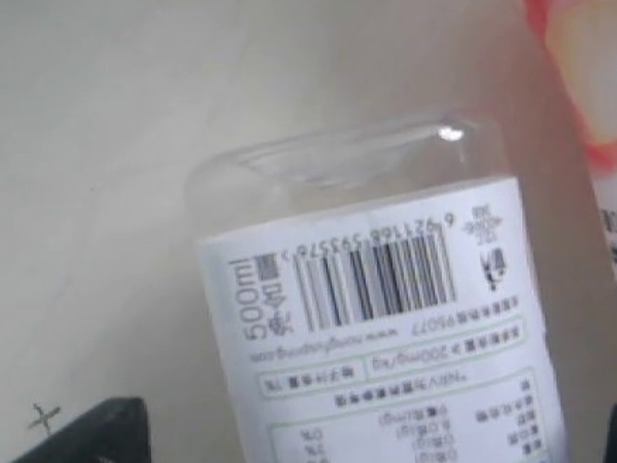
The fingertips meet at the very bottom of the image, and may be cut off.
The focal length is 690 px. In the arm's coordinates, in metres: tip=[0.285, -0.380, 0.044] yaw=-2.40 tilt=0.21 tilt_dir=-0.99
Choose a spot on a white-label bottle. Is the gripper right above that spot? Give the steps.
White-label bottle: pixel (410, 427)
Going straight down, the gripper lands at: (388, 451)
Gap right in the image ≈ 0.003 m
Gap up in the image ≈ 0.005 m
Image right, in the arm's axes = (cos(yaw), sin(yaw)) = (cos(-2.40), sin(-2.40)) = (-0.737, -0.675)
Image up, in the arm's axes = (-sin(yaw), cos(yaw)) = (0.675, -0.737)
Move = gap right · image right + gap up · image up = 0.003 · (-0.737, -0.675) + 0.005 · (0.675, -0.737) = (0.001, -0.006) m
Goal = tip + move = (0.285, -0.380) + (0.001, -0.006) = (0.286, -0.386) m
Distance to move = √(0.001² + (-0.006)²) = 0.006 m
Lined up (within 0.02 m)? 0.006 < 0.02, so yes
